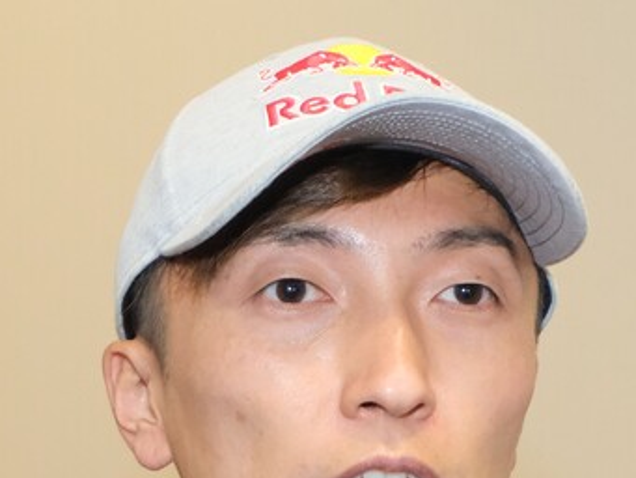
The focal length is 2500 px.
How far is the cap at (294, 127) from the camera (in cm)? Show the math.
Opposite edges: (122, 231), (586, 219)
Real size ≈ 18.6 cm
Apparent size = √((586 - 122)² + (231 - 219)²) = 464 px
Depth = focal length × real size / apparent size = 2500 × 18.6 / 464 = 100.2 cm
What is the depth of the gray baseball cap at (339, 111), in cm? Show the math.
Opposite edges: (121, 235), (589, 223)
Real size ≈ 18.7 cm
Apparent size = √((589 - 121)² + (235 - 223)²) = 468 px
Depth = focal length × real size / apparent size = 2500 × 18.7 / 468 = 99.9 cm
